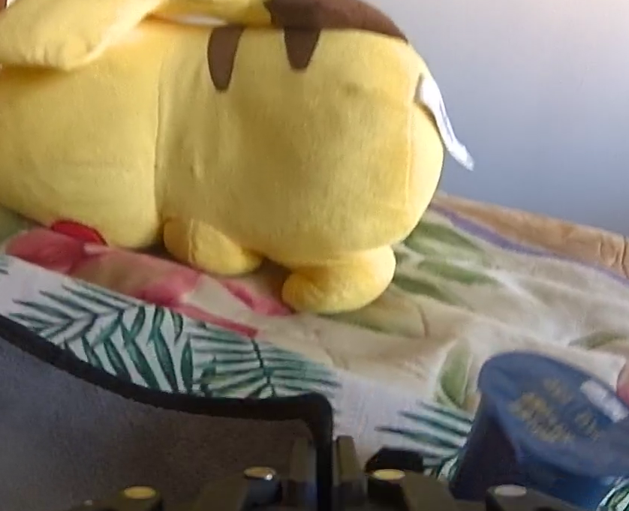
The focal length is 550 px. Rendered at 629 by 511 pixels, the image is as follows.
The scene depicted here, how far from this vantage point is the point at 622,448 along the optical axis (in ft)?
0.50

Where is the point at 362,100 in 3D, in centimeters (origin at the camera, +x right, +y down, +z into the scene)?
(3.0, -9.8, 34.1)

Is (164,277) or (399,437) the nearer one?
(399,437)

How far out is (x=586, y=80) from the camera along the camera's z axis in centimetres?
116.7

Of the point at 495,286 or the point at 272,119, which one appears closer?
the point at 272,119

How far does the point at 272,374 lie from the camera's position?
0.848 ft

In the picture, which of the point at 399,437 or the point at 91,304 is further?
the point at 91,304

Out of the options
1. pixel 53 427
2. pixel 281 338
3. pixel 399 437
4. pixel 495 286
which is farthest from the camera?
pixel 495 286

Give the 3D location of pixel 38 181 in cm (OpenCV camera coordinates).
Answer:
(-19.8, -5.7, 36.4)

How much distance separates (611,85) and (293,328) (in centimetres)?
117.0

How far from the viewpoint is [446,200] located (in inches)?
23.88

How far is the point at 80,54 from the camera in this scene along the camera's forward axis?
345mm

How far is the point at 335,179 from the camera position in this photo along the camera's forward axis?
1.135 feet

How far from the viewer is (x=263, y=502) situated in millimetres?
89

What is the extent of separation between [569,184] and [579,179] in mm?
31

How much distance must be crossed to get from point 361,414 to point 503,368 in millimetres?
83

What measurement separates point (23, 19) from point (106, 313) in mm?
239

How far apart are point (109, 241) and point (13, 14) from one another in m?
0.19

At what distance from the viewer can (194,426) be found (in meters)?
0.18

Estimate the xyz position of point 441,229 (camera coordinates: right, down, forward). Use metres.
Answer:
(0.126, -0.027, 0.543)

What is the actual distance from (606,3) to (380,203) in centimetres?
113.7

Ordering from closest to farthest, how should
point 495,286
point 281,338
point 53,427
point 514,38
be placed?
point 53,427, point 281,338, point 495,286, point 514,38

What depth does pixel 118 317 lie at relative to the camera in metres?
0.27
